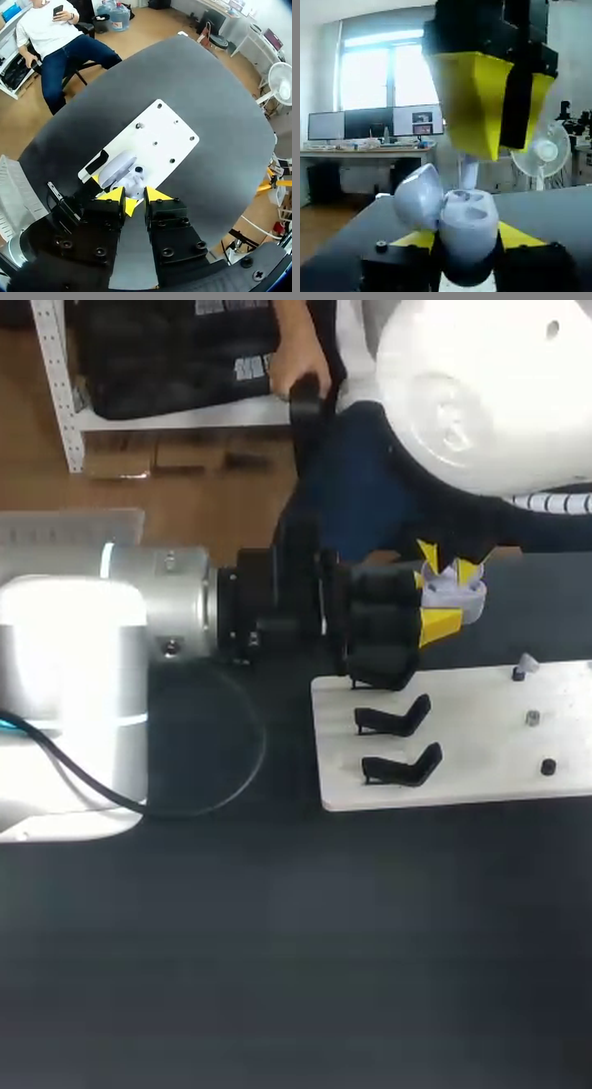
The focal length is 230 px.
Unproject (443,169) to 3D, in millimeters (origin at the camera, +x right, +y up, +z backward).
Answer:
(-28, -275, -2751)

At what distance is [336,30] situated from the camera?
9.467ft

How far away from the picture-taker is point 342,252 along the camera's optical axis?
357 millimetres

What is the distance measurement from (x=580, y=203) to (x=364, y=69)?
3158mm

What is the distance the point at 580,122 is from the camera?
1.605 meters

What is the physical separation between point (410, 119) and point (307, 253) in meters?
1.758

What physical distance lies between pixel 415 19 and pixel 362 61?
94.3 cm

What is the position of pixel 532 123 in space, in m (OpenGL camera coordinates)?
(0.040, 0.010, -0.102)

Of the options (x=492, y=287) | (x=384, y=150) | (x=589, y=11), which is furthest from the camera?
(x=589, y=11)

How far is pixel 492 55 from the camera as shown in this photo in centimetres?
6.6

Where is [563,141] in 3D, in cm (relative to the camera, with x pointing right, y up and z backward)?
(61.0, 1.9, -110.8)

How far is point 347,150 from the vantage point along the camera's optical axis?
2.256 m

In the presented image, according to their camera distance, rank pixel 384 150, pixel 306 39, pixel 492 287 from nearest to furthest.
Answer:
1. pixel 492 287
2. pixel 384 150
3. pixel 306 39

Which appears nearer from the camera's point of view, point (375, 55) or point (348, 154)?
point (348, 154)

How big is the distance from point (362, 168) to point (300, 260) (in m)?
1.688

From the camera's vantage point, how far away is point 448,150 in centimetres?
271.6

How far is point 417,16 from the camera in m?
2.796

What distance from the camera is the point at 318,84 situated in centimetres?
293.7

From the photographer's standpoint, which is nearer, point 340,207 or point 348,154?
point 348,154

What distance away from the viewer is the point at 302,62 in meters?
2.550

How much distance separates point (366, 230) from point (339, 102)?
303.6 cm

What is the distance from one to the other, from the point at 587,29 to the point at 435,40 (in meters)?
3.310

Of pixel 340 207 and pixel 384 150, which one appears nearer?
pixel 384 150
